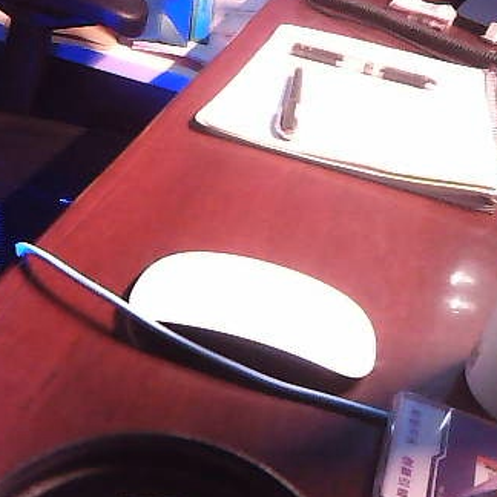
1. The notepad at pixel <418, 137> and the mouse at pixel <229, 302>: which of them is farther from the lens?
The notepad
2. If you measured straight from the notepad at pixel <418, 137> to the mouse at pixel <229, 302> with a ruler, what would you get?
28.7 centimeters
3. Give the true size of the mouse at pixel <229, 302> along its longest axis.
11.5 centimeters
